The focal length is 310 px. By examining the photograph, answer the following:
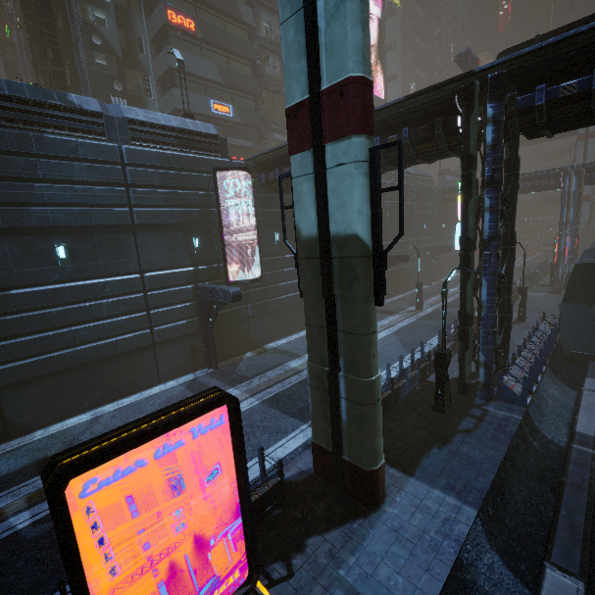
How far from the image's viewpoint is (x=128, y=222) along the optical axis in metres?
15.0

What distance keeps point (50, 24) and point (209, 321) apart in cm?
2408

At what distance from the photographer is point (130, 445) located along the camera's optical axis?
3839 mm

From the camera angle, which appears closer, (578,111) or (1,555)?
(1,555)

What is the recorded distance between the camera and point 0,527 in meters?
8.68

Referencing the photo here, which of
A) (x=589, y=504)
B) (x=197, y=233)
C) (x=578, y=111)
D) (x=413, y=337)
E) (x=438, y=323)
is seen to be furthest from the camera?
(x=438, y=323)

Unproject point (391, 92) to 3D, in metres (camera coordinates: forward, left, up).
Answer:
(67.44, -20.43, 44.37)

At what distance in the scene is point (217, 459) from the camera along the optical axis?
10661 mm

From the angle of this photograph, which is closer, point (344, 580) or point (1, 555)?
point (344, 580)

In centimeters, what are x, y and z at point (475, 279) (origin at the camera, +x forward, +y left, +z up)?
(1319, -758, 75)

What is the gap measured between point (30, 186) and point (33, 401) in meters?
8.74

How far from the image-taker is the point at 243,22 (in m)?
29.2

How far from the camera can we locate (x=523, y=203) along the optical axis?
2922 inches

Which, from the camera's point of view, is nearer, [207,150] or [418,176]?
[207,150]

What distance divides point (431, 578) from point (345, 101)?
394 inches

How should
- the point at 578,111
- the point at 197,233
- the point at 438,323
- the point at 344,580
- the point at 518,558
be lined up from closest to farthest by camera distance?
the point at 344,580 → the point at 518,558 → the point at 578,111 → the point at 197,233 → the point at 438,323

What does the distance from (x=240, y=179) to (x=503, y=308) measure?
15.7 metres

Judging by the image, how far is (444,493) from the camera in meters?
8.51

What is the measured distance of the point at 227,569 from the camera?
278 inches

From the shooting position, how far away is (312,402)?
8.97 meters

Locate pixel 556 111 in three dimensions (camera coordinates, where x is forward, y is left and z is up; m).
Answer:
(9.75, -8.17, 5.88)

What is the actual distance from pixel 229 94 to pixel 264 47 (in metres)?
8.32

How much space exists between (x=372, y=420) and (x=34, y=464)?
1200cm
